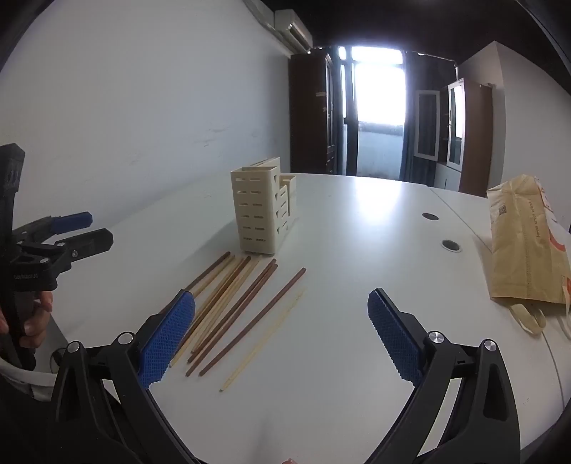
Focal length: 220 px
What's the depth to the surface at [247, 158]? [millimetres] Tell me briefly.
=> In camera coordinates, the surface at [247, 158] has a depth of 1591 millimetres.
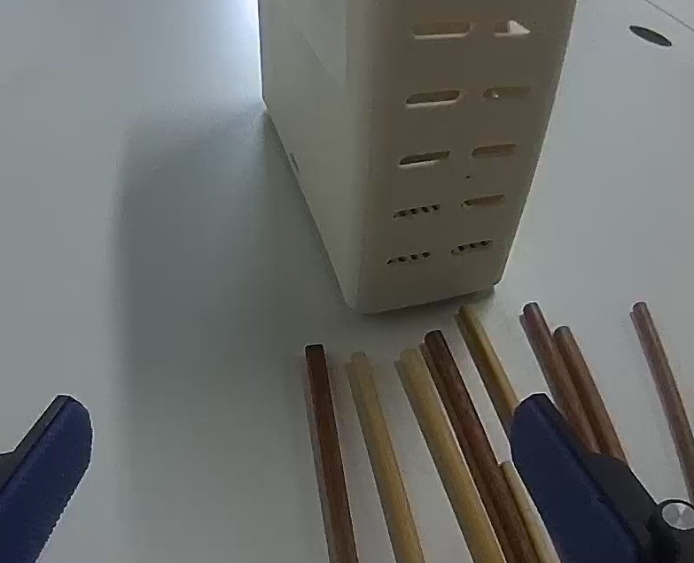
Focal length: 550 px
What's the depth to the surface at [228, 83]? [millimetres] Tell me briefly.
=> In camera coordinates, the surface at [228, 83] has a depth of 370 millimetres.
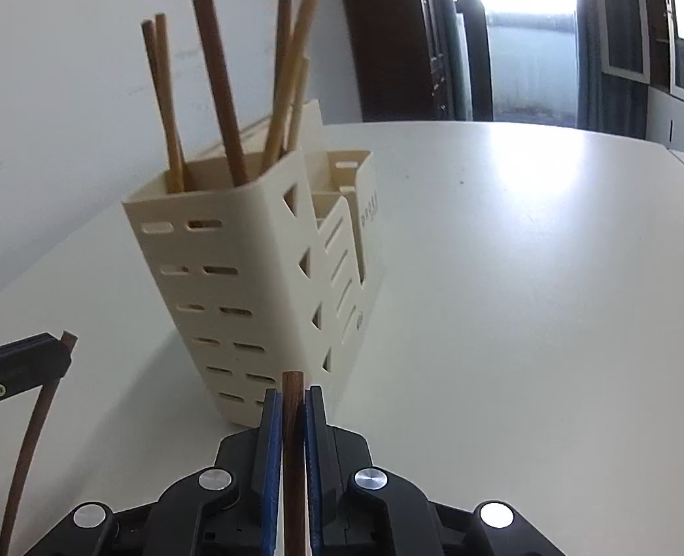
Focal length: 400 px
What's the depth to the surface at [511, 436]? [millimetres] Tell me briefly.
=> In camera coordinates, the surface at [511, 436] has a depth of 219 millimetres.
